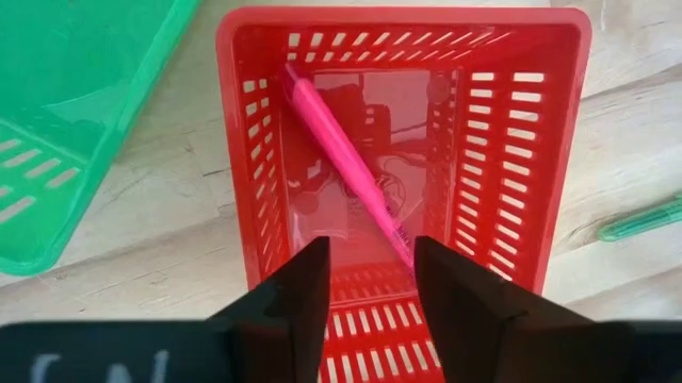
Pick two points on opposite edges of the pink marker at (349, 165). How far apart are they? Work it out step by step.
True size ~ 1.2 cm
Edge pixels: (339, 173), (361, 158)
Apparent size = sqrt((361 - 339)**2 + (173 - 158)**2) = 27 px
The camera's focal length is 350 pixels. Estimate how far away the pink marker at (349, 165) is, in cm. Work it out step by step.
Distance from the camera = focal length * true size / apparent size = 350 * 1.2 / 27 = 15.6 cm
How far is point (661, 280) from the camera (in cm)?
23.6
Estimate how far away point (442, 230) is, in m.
0.186
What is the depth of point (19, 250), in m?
0.099
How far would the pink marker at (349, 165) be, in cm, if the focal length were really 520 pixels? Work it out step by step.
Distance from the camera = focal length * true size / apparent size = 520 * 1.2 / 27 = 23.1 cm
